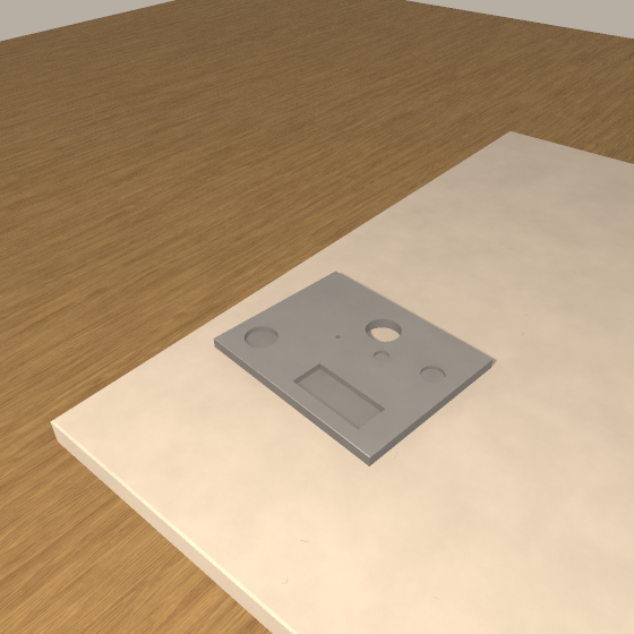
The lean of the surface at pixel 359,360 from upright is 90 deg.
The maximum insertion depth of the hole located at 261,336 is 0.6cm.
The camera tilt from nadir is 52 deg.
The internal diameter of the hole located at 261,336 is 3.4cm.
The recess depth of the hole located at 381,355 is 0.4cm.
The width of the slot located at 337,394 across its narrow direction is 3.5cm.
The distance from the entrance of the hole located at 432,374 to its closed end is 0.4cm.
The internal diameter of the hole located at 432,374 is 2.3cm.
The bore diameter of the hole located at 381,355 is 1.5cm.
